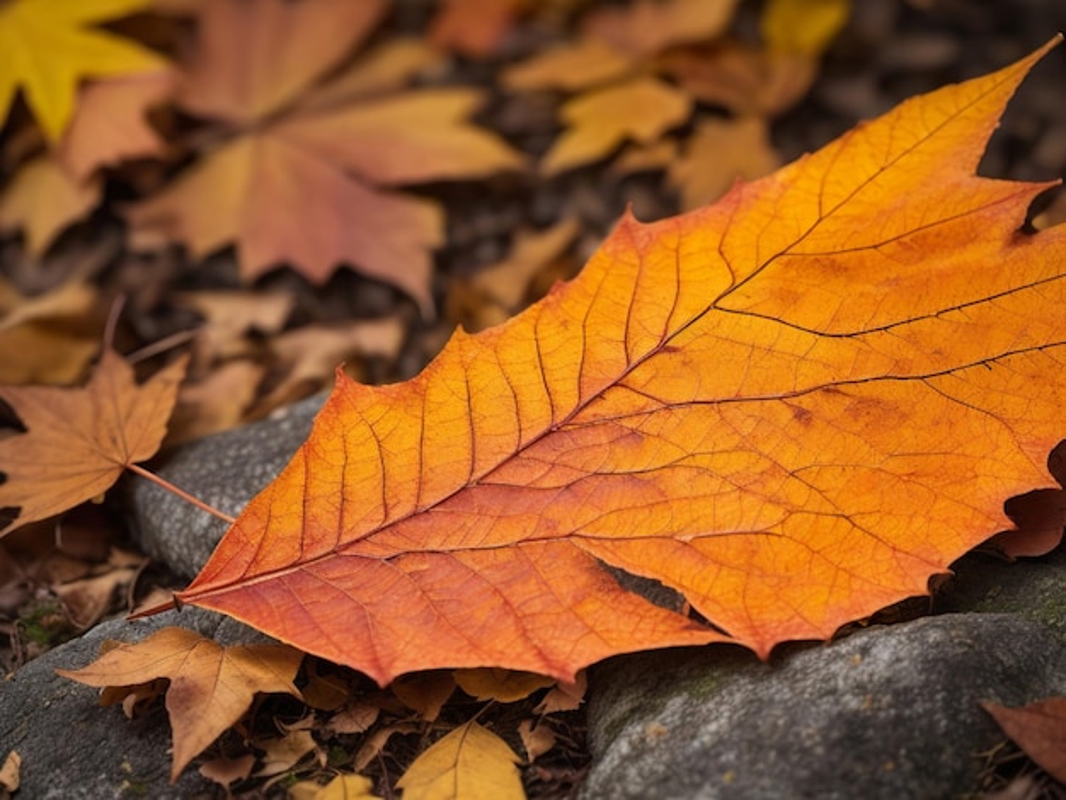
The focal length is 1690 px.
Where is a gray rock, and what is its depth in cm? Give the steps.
Position in the image: (215, 485)
Opposite edges: (143, 547), (324, 395)
Span in pixels = √((324 − 143)² + (547 − 395)²) = 236 px
Physical span ≈ 7.1 cm
Distance from the camera = focal length × physical span ÷ span in pixels = 1690 × 7.1 ÷ 236 = 50.8 cm
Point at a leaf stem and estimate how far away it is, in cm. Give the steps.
Position in the image: (179, 492)
Opposite edges: (126, 465), (235, 521)
Span in pixels = √((235 − 126)² + (521 − 465)²) = 123 px
Physical span ≈ 3.4 cm
Distance from the camera = focal length × physical span ÷ span in pixels = 1690 × 3.4 ÷ 123 = 46.7 cm
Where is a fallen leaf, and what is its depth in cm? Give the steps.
Position in the image: (196, 681)
Opposite edges: (57, 673), (298, 690)
Span in pixels = √((298 − 57)² + (690 − 673)²) = 242 px
Physical span ≈ 6.0 cm
Distance from the camera = focal length × physical span ÷ span in pixels = 1690 × 6.0 ÷ 242 = 41.9 cm
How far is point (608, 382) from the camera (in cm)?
43.4
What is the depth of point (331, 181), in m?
0.66
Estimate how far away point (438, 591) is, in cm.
41.5
